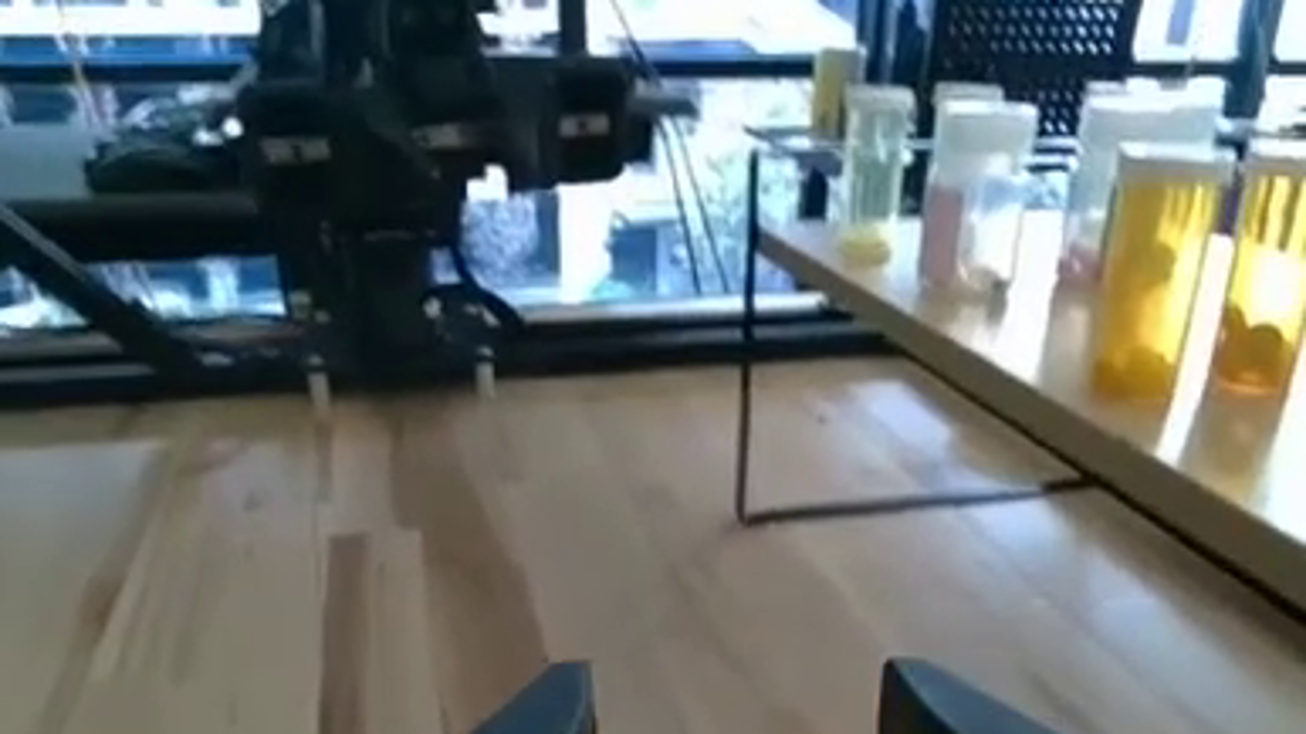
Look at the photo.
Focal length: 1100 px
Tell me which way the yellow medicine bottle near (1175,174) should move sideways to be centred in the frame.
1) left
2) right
1
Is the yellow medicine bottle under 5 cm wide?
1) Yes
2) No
1
